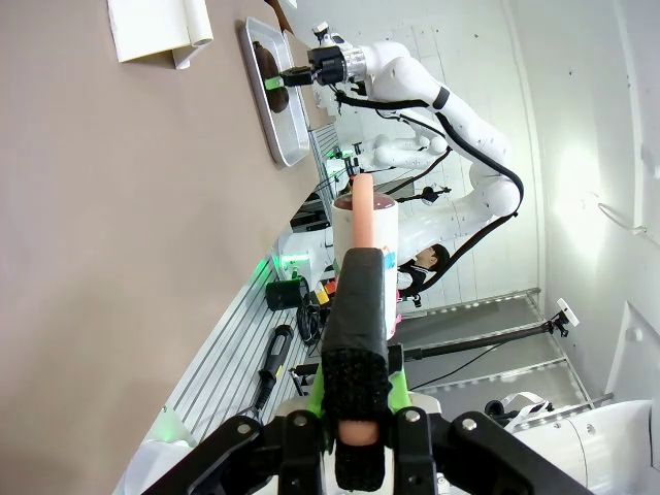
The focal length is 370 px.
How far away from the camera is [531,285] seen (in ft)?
13.670

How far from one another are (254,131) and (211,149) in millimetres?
204

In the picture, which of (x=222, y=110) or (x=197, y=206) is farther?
(x=222, y=110)

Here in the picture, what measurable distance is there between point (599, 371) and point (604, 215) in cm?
141.0

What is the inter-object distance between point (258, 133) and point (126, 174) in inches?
16.99

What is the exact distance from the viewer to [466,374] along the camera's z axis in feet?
11.382

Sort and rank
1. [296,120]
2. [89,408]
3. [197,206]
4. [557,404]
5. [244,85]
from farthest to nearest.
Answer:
[557,404]
[296,120]
[244,85]
[197,206]
[89,408]

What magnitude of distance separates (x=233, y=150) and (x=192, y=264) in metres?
0.252

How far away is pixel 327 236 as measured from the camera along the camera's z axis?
1127mm

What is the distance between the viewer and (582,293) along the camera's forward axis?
2.962m

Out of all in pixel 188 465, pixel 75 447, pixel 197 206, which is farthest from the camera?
pixel 197 206

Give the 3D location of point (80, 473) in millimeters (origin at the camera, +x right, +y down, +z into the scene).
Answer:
(-189, 167, 201)

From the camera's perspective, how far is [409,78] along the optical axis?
735 millimetres

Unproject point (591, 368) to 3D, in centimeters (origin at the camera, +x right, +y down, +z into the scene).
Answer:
(245.6, 108.7, 279.1)

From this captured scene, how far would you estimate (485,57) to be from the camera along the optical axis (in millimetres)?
3241

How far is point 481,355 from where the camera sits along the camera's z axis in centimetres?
365.3

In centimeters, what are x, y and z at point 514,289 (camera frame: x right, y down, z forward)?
(227.9, 44.9, 424.1)

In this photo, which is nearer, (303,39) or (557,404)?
(557,404)

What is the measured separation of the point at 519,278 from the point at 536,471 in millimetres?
4694

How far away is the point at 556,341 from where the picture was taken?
134.29 inches

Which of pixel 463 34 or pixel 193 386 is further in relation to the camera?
pixel 463 34

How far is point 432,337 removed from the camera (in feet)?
13.776

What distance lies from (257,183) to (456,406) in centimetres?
322.1
